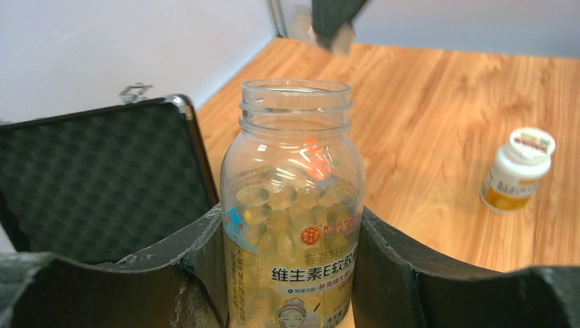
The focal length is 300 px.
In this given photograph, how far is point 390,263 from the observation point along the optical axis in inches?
3.07

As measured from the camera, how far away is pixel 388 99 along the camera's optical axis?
1.840 feet

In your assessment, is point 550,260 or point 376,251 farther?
point 550,260

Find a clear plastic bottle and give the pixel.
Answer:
(294, 171)

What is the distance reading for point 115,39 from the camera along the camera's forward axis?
52.1cm

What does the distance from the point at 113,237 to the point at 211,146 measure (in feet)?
0.807

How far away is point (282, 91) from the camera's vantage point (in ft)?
0.250

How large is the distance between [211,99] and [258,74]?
13.2 centimetres

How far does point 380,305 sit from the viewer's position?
0.281 feet

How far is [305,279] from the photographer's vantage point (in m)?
0.091

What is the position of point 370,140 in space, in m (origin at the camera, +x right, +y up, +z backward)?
(0.127, 0.045, -0.500)

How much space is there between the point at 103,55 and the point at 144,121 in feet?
0.977

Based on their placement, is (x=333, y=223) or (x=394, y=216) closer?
(x=333, y=223)

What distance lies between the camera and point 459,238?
0.360 metres

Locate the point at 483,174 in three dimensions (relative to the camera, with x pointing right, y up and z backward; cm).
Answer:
(26.3, -1.1, -41.1)

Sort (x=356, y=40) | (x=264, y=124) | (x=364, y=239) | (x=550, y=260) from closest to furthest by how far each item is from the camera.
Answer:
(x=264, y=124), (x=364, y=239), (x=550, y=260), (x=356, y=40)

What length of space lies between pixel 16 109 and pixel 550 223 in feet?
2.429

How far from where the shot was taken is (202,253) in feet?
0.262
